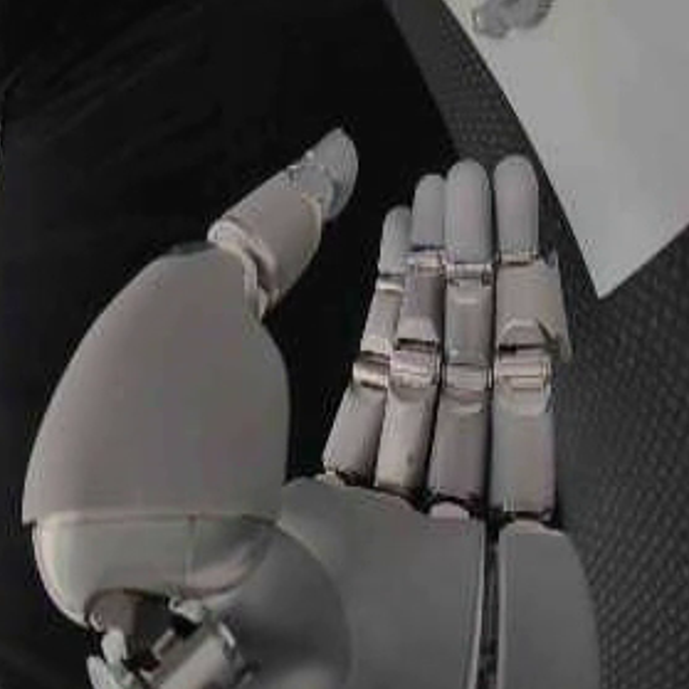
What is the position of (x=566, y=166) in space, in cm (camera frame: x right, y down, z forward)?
(13.9, -8.2, 17.1)

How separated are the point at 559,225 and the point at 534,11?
11.6 centimetres

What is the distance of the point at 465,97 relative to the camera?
0.944ft

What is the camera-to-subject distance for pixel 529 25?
145 mm

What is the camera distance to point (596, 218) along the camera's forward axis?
6.21 inches

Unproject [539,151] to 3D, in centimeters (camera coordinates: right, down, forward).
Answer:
(13.6, -10.0, 19.4)

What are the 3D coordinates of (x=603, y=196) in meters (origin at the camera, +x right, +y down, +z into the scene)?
(0.143, -0.058, 0.146)

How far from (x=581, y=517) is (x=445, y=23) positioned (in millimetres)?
375

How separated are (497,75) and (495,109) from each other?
1.19 inches

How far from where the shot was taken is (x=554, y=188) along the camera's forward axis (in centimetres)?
19.8

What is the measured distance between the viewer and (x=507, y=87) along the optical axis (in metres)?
0.20

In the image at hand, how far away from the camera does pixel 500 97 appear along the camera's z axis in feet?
0.74

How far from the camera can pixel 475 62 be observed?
0.24m

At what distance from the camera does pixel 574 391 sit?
0.23m

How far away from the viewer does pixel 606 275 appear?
161 millimetres
